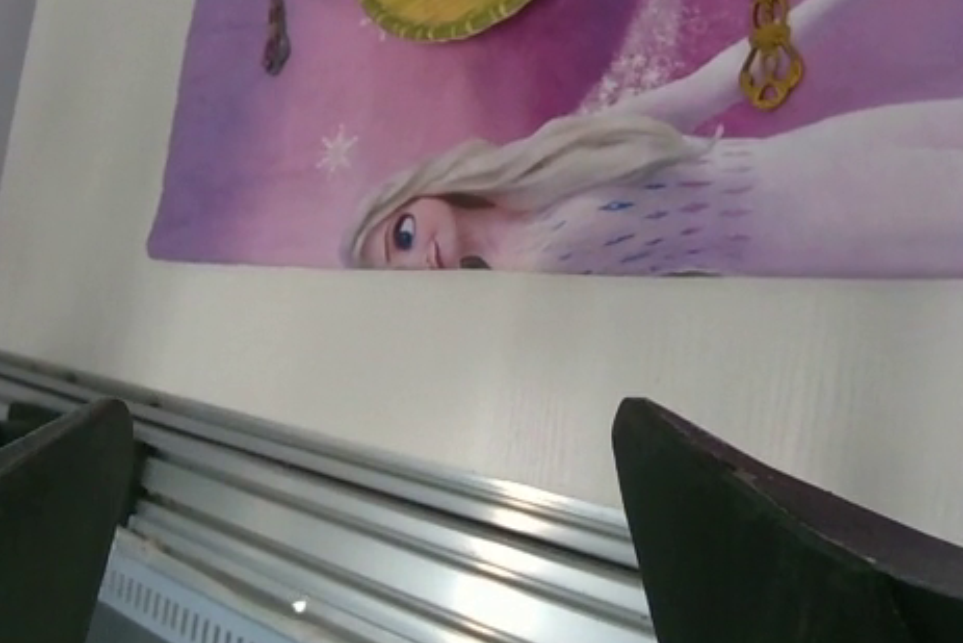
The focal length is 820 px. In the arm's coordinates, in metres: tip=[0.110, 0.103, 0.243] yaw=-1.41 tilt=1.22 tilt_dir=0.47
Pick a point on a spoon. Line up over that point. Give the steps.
Spoon: pixel (772, 69)
Where the gripper would land: (747, 449)
Offset right in the image ≈ 0.027 m
Offset up in the image ≈ 0.158 m
Image right, in the arm's axes = (cos(yaw), sin(yaw)) = (cos(-1.41), sin(-1.41)) = (0.160, -0.987)
Image up, in the arm's axes = (-sin(yaw), cos(yaw)) = (0.987, 0.160)
Move = offset right · image right + offset up · image up = 0.027 · (0.160, -0.987) + 0.158 · (0.987, 0.160) = (0.160, -0.001) m
Target = tip + move = (0.110, 0.103) + (0.160, -0.001) = (0.270, 0.102) m
Length of the move = √(0.160² + (-0.001)²) = 0.160 m
Lined up before the move (within 0.02 m)? 0.160 ≥ 0.02, so no
